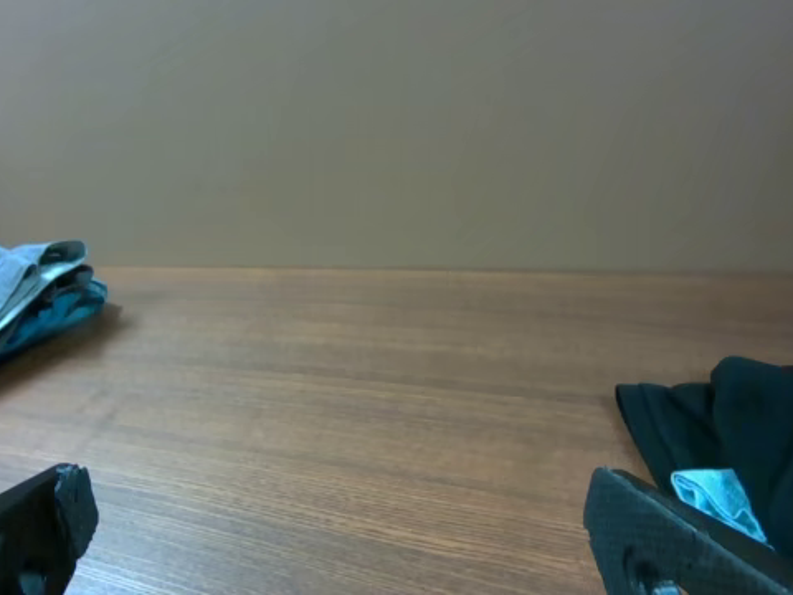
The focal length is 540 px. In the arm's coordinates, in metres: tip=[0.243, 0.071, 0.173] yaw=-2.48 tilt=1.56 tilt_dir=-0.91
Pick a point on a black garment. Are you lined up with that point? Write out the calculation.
Black garment: pixel (777, 422)
Going straight down, the gripper lands: below the image
Offset right in the image ≈ 0.239 m
Offset up in the image ≈ 0.185 m
Image right, in the arm's axes = (cos(yaw), sin(yaw)) = (cos(-2.48), sin(-2.48)) = (-0.789, -0.614)
Image up, in the arm's axes = (-sin(yaw), cos(yaw)) = (0.614, -0.789)
Move = offset right × image right + offset up × image up = 0.239 × (-0.789, -0.614) + 0.185 × (0.614, -0.789) = (-0.075, -0.293) m
Goal = tip + move = (0.243, 0.071) + (-0.075, -0.293) = (0.168, -0.222) m
Length of the move = √((-0.075)² + (-0.293)²) = 0.302 m
Lined up (within 0.02 m)? 0.302 ≥ 0.02, so no
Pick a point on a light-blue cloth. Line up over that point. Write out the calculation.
Light-blue cloth: pixel (711, 490)
Going straight down, the gripper lands: below the image
Offset right in the image ≈ 0.174 m
Offset up in the image ≈ 0.139 m
Image right, in the arm's axes = (cos(yaw), sin(yaw)) = (cos(-2.48), sin(-2.48)) = (-0.789, -0.614)
Image up, in the arm's axes = (-sin(yaw), cos(yaw)) = (0.614, -0.789)
Move = offset right × image right + offset up × image up = 0.174 × (-0.789, -0.614) + 0.139 × (0.614, -0.789) = (-0.052, -0.217) m
Goal = tip + move = (0.243, 0.071) + (-0.052, -0.217) = (0.191, -0.146) m
Length of the move = √((-0.052)² + (-0.217)²) = 0.223 m
Lined up to begin with (within 0.02 m)? 0.223 ≥ 0.02, so no
